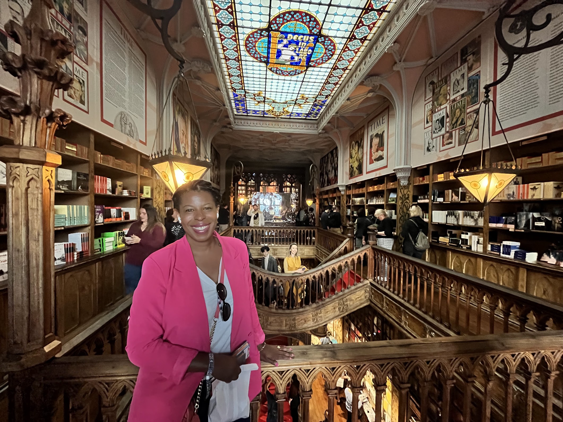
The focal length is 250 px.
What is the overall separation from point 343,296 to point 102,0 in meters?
6.44

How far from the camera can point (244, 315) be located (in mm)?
1071

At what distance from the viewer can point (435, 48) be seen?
5.45m

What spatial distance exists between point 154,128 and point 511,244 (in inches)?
282

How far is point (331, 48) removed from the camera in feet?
19.3

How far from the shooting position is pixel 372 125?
899cm

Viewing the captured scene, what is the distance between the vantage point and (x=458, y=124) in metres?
5.18

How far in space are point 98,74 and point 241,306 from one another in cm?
425

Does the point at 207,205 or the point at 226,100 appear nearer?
the point at 207,205

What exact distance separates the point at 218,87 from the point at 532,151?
7262 millimetres

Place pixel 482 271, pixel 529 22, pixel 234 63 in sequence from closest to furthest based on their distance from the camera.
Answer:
pixel 529 22, pixel 482 271, pixel 234 63

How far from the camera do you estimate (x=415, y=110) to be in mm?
6625

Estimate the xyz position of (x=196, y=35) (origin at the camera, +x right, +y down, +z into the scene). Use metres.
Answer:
(-1.66, -3.41, 4.89)

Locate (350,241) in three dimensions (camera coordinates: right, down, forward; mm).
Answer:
(1829, 804, 6641)

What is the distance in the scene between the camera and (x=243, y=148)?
46.3 feet

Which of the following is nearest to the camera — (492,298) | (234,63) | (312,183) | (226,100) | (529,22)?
(529,22)

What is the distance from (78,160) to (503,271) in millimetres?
6904

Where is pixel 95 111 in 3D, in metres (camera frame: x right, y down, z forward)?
(-2.62, -1.40, 3.54)

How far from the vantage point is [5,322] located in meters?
2.16

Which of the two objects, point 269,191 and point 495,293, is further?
point 269,191

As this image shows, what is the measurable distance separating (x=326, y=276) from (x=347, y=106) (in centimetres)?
577

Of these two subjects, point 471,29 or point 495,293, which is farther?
point 471,29

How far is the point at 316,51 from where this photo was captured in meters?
5.96
